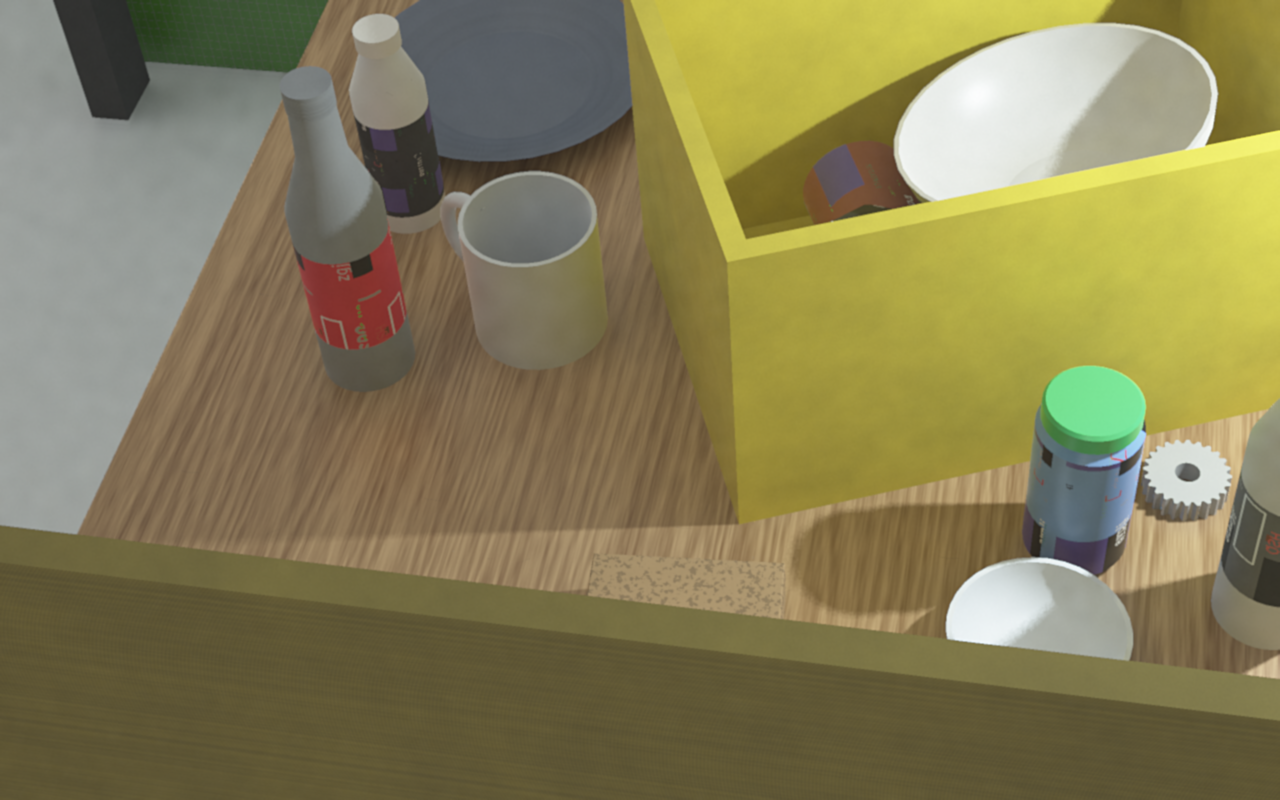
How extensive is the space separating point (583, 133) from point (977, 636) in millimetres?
495

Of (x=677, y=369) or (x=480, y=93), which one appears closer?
(x=677, y=369)

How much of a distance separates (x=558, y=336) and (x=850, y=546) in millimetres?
237

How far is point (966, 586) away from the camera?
117.1 centimetres

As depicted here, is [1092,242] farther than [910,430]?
No

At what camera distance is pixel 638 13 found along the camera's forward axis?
1.234 meters

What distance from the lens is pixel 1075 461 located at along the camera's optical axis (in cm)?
113.0

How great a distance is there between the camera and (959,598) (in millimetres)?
1165

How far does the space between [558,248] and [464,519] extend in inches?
8.42

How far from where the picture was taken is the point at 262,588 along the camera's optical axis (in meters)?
0.894

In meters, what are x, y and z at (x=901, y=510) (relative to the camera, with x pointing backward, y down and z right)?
(-1.250, 0.066, 0.157)

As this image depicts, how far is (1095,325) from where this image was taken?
3.906ft

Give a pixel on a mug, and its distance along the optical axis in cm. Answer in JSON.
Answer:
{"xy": [538, 295], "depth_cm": 129.7}

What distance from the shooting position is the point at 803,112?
1355 millimetres

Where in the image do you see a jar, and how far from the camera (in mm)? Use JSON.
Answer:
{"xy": [1084, 468], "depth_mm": 1131}

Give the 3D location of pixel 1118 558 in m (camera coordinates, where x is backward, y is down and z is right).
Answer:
(-1.205, 0.092, 0.278)

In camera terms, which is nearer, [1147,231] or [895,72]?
[1147,231]

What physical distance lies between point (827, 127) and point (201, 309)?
0.438 m

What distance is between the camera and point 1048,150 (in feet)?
4.328
